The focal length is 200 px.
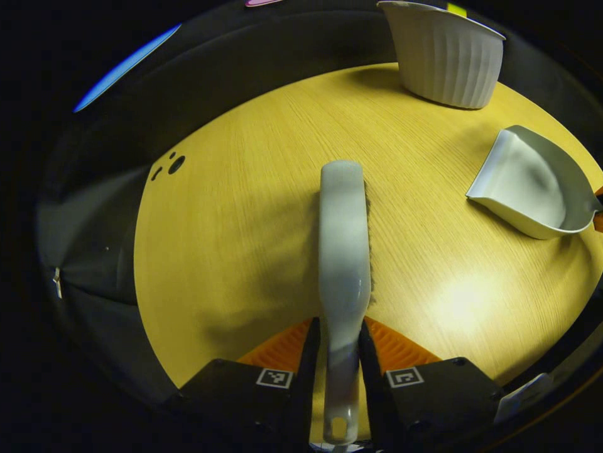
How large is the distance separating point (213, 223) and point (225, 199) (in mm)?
40

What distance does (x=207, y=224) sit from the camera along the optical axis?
0.258 meters

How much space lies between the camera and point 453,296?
0.428ft

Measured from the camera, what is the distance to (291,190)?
0.229 meters

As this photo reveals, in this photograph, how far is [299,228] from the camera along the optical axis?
207 millimetres

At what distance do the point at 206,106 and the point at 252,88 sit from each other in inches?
4.41

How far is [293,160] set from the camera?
0.814ft

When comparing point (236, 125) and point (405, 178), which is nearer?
point (405, 178)

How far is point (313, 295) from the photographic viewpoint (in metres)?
0.177

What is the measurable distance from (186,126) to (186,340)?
49.0 centimetres

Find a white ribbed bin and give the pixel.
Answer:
(446, 53)

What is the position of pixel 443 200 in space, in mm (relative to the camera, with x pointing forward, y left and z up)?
(165, -143, 31)

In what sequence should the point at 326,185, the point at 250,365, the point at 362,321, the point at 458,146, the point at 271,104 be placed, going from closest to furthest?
the point at 250,365
the point at 362,321
the point at 326,185
the point at 458,146
the point at 271,104

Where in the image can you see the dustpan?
(531, 185)

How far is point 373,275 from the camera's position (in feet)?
0.542

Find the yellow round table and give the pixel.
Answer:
(232, 239)

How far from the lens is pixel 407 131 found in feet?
0.691

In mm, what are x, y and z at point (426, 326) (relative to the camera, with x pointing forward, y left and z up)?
(129, -105, -101)

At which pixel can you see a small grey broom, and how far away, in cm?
[343,239], 12.7 cm

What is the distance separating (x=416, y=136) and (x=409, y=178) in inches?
3.29

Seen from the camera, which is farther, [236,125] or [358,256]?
[236,125]
